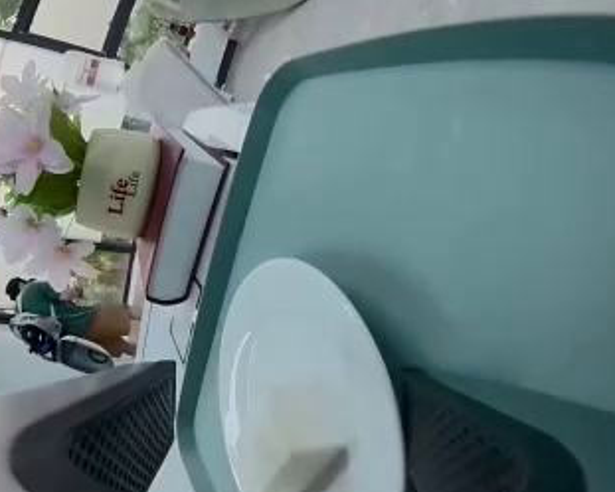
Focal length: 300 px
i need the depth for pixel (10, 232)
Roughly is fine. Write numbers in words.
Nineteen centimetres.
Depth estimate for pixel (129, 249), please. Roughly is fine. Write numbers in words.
Two hundred seventy-five centimetres.
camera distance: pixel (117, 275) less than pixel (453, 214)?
No.
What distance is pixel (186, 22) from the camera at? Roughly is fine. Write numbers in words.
One hundred seventy-one centimetres.
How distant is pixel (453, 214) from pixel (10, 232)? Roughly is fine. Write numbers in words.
Thirty-two centimetres.
